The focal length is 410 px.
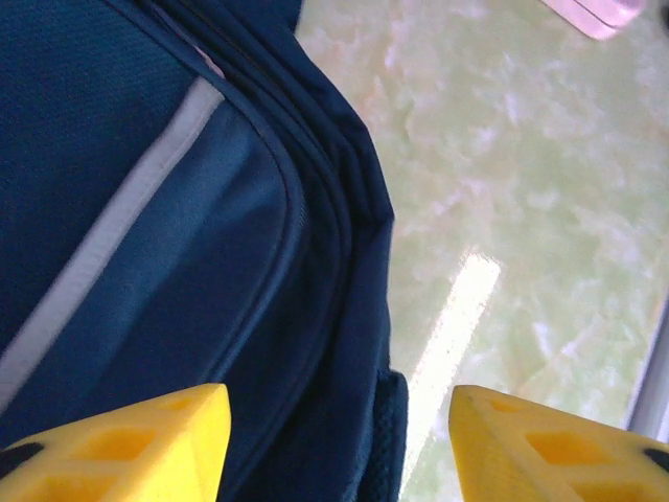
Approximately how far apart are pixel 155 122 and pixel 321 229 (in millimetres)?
71

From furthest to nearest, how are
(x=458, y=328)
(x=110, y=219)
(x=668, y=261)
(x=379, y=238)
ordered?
1. (x=668, y=261)
2. (x=458, y=328)
3. (x=379, y=238)
4. (x=110, y=219)

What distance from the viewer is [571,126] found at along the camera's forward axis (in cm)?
28.3

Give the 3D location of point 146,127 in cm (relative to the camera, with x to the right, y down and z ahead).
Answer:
(-6.4, -4.2, 14.0)

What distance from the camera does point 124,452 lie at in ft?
0.241

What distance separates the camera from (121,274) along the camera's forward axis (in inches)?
5.30

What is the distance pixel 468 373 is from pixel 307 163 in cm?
16.2

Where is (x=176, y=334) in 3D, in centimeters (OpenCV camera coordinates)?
(-5.4, 2.8, 13.9)

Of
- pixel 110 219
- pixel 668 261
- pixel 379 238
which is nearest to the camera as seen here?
pixel 110 219

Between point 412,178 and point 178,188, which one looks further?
point 412,178

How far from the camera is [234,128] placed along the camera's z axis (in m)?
0.147

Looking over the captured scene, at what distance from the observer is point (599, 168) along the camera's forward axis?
0.282 meters

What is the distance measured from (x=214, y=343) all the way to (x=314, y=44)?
7.70 inches

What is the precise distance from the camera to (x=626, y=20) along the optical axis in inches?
10.92

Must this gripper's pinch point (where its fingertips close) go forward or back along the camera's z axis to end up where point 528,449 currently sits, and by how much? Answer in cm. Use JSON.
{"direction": "back", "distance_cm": 3.1}

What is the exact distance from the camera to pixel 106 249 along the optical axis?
133mm

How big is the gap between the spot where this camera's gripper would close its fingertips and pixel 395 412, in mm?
94

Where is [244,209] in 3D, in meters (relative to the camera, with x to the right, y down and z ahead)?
(-0.033, -0.015, 0.149)

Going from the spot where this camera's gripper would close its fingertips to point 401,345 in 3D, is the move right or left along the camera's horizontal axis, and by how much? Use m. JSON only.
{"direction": "right", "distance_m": 0.038}

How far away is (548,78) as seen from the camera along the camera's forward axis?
284 millimetres

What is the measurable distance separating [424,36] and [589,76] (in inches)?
4.97

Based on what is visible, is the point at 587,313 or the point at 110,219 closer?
the point at 110,219

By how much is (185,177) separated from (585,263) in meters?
0.255

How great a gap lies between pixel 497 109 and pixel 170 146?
219mm

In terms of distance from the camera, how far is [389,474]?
0.173 meters

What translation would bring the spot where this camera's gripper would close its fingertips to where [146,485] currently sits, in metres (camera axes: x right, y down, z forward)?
(-0.027, 0.003, -0.038)

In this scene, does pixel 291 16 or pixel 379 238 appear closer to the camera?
pixel 379 238
